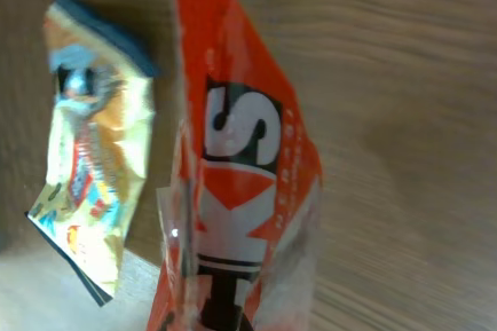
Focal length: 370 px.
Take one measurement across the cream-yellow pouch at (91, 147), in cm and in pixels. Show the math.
Actual span ~ 21.1 cm
Opposite edges: (80, 279), (103, 21)
Apparent span = sqrt((103 - 80)**2 + (279 - 21)**2) = 259 px
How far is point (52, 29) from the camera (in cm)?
28.8
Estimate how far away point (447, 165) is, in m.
0.176
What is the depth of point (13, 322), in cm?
56.2
